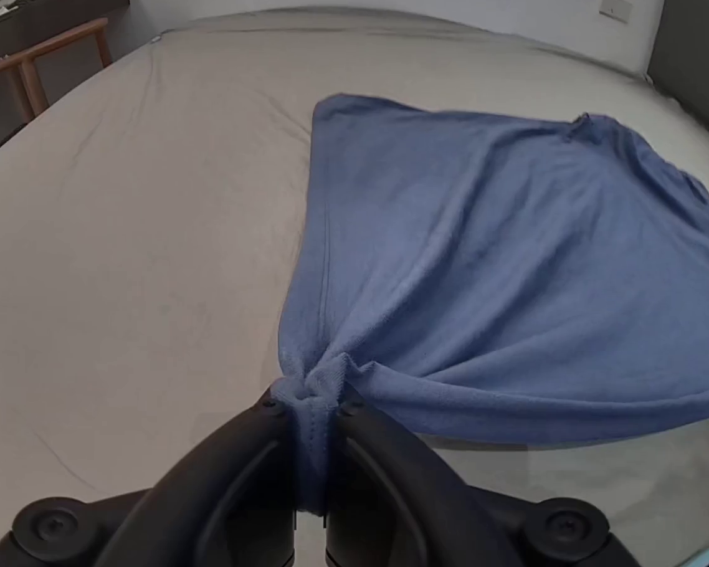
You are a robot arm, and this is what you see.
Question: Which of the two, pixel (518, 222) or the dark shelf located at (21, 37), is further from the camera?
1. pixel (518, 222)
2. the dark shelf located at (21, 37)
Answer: 2

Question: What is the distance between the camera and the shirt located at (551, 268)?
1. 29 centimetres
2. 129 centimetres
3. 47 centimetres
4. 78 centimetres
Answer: 1

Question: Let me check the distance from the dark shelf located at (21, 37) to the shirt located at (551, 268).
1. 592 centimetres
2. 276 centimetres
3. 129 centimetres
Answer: 3

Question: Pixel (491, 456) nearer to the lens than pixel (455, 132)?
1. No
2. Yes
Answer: 2

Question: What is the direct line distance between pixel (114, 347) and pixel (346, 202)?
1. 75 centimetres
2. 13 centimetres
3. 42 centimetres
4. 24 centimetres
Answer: 4

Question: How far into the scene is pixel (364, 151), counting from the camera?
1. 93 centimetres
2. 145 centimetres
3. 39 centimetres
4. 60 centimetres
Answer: 3

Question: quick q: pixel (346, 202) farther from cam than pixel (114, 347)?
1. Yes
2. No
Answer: 1

